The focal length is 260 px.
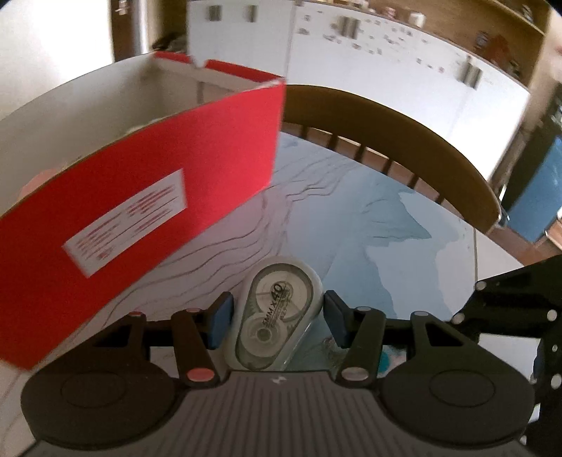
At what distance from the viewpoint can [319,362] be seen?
5.94 inches

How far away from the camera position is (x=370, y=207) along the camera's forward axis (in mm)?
251

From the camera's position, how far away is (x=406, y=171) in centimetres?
39.9

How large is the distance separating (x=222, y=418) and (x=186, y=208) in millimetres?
148

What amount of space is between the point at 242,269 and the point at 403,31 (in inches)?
67.84

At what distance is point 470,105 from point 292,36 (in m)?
1.268

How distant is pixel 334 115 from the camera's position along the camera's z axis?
0.407 meters

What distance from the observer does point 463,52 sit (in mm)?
979

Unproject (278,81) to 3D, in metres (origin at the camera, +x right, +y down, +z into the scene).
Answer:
(0.000, -0.108, 0.165)

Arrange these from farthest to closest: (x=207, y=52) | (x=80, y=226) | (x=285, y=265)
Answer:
1. (x=207, y=52)
2. (x=285, y=265)
3. (x=80, y=226)

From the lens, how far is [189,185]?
0.160m

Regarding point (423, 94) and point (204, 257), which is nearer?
point (204, 257)

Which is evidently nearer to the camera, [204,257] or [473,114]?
[204,257]

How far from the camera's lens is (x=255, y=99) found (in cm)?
15.6

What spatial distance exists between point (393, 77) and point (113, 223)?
177.0cm

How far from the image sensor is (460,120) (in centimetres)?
128.2

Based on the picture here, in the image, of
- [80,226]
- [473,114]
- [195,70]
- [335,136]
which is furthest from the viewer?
[473,114]

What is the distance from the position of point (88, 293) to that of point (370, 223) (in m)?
0.237

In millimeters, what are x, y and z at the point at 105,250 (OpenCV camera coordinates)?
(-100, 9, 129)

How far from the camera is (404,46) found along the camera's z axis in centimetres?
116.0

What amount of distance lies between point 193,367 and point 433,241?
24.8cm

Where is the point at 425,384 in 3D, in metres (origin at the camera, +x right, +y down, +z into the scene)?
(0.037, 0.037, 0.050)

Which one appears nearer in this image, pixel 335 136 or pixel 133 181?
pixel 133 181
